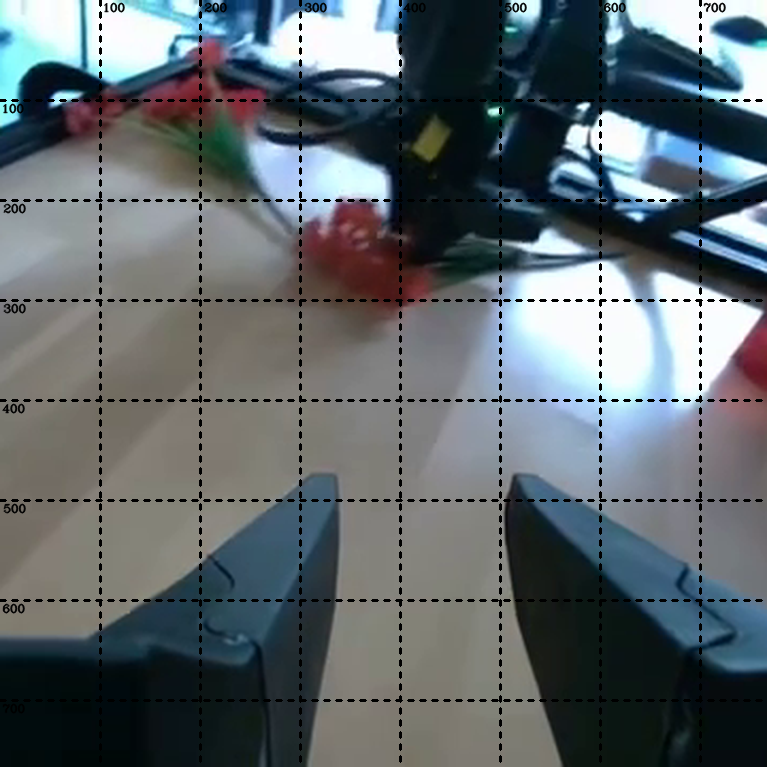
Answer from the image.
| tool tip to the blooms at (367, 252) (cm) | 42 |
